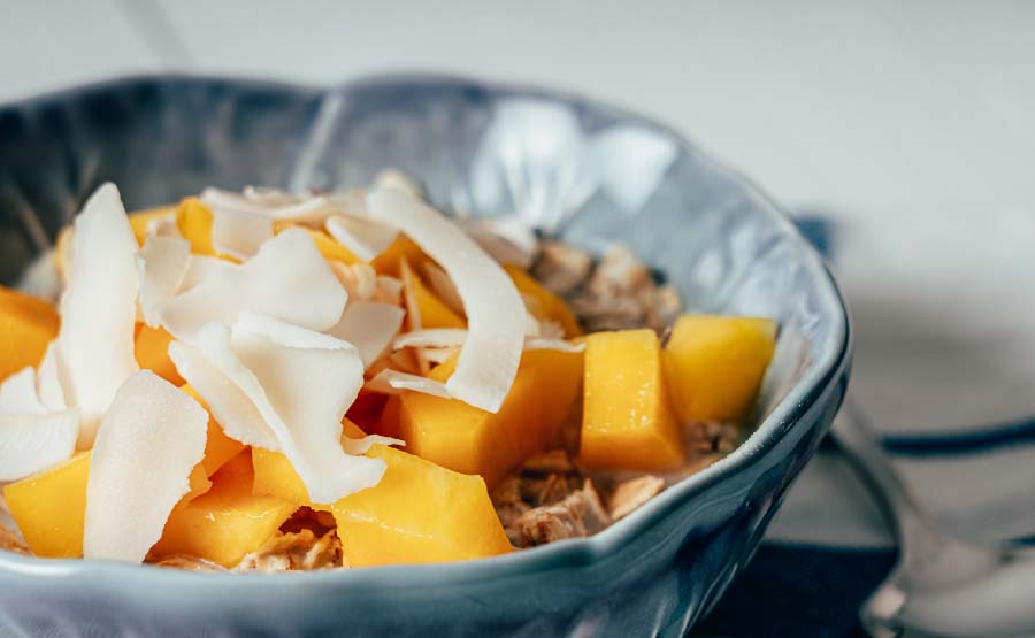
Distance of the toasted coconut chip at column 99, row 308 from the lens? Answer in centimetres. 28.7
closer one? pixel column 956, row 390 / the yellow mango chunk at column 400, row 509 yellow mango chunk at column 400, row 509
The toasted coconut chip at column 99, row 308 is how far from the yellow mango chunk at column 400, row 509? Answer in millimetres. 64
